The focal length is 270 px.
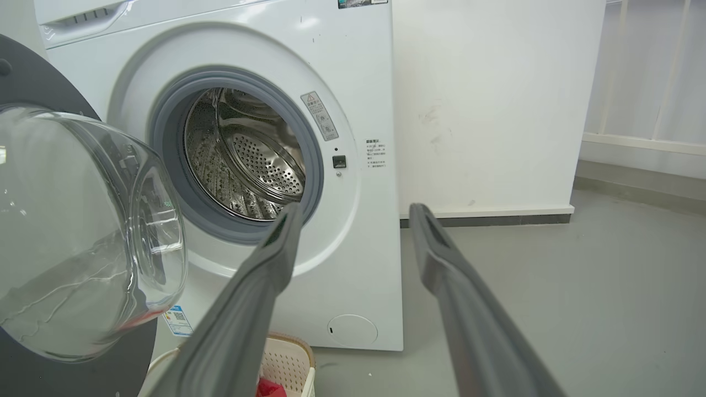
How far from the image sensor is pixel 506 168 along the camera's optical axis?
3.300 ft

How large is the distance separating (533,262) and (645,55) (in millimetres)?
1055

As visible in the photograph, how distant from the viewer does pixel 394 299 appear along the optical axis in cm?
55.8

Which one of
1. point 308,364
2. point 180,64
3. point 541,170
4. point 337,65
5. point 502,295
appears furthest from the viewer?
point 541,170

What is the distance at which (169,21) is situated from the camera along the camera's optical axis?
15.77 inches

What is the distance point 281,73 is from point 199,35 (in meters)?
0.139

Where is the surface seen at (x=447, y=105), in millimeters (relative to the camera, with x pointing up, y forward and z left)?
(316, 951, -342)

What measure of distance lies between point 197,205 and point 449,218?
90.8 centimetres

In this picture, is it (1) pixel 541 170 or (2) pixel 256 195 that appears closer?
(2) pixel 256 195

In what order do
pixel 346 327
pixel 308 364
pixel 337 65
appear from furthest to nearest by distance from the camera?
pixel 346 327, pixel 308 364, pixel 337 65

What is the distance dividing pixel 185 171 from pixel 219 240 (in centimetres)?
16.5

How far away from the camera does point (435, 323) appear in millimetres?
715

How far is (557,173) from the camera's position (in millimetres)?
984

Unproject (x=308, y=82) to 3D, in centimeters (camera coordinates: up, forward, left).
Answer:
(17.5, 42.1, 6.5)

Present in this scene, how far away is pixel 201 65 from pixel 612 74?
1605 millimetres

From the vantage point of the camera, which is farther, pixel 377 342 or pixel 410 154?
pixel 410 154

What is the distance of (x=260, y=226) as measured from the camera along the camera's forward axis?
577mm

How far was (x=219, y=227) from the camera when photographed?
1.875 ft

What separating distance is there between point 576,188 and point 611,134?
29.2 centimetres

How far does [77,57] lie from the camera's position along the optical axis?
44.2 cm

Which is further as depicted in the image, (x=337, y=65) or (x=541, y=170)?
(x=541, y=170)

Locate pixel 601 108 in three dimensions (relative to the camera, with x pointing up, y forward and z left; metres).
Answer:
(0.404, 1.219, -1.173)

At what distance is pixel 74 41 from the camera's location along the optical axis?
43.2 centimetres
